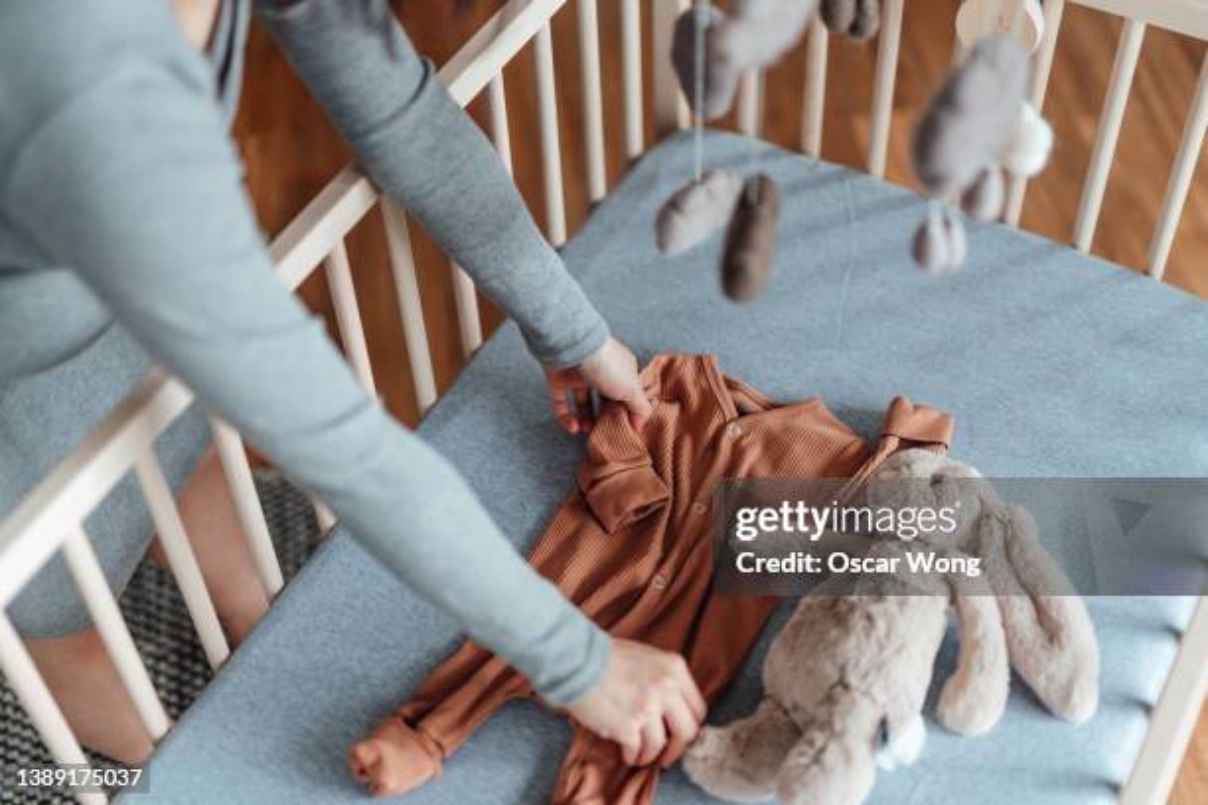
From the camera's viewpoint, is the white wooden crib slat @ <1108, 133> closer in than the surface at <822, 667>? no
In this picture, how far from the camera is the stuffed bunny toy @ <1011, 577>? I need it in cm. ~147.6 centimetres
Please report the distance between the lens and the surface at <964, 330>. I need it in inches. ~66.4 inches
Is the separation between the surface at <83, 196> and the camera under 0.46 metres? no
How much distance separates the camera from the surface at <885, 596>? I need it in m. ~1.430 metres
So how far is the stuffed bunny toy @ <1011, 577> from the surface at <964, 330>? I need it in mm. ~274 millimetres
